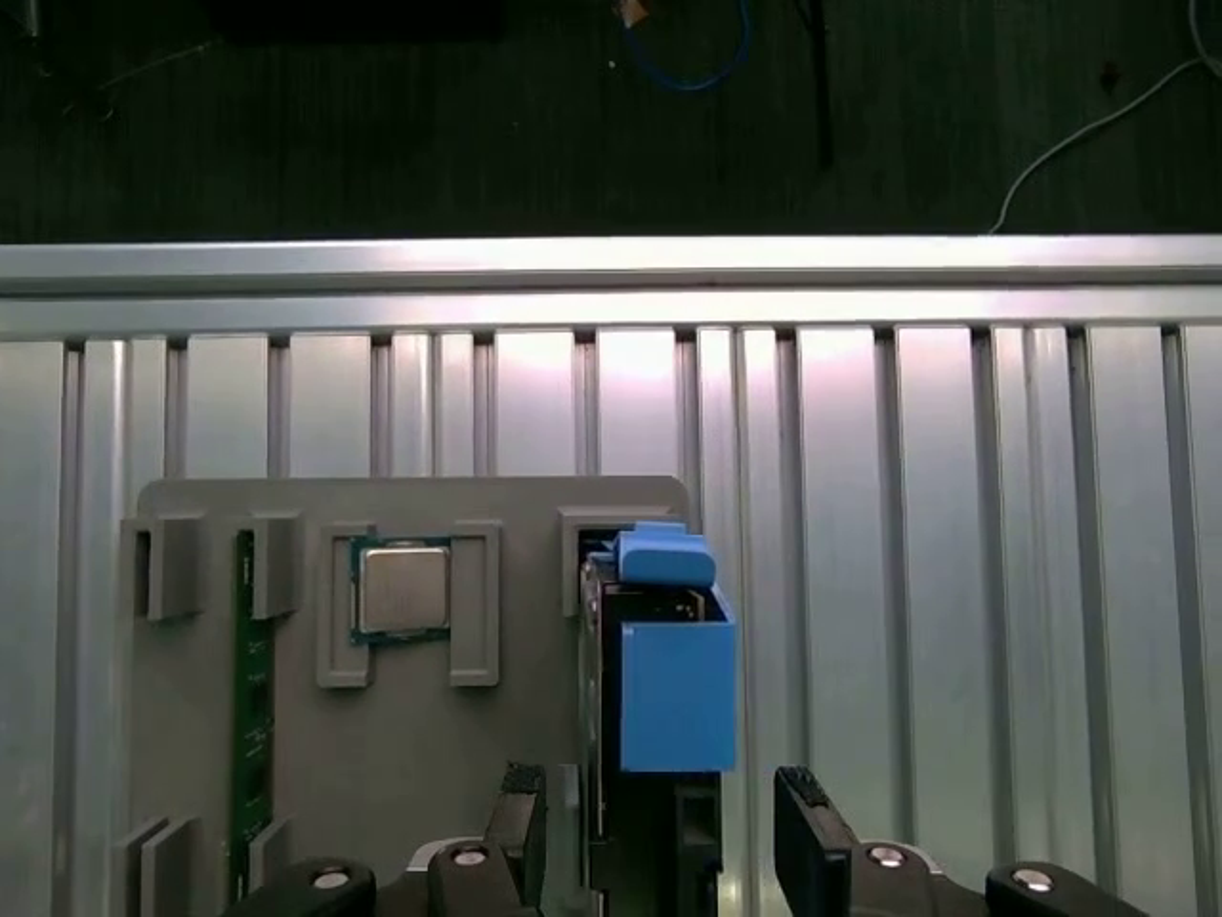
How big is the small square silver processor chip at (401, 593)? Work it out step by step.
Actual span ≈ 3.2 cm
Endpoints: (401, 543), (401, 633)
Span in the image = 633 - 543 = 90 px
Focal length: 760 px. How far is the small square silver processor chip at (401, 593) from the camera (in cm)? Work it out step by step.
Distance = focal length × actual span / span in the image = 760 × 3.2 / 90 = 27.0 cm
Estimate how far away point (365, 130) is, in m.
1.101
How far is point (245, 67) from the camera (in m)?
1.101
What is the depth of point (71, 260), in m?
0.284
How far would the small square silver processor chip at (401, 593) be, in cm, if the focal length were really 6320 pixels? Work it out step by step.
Distance = focal length × actual span / span in the image = 6320 × 3.2 / 90 = 224.7 cm
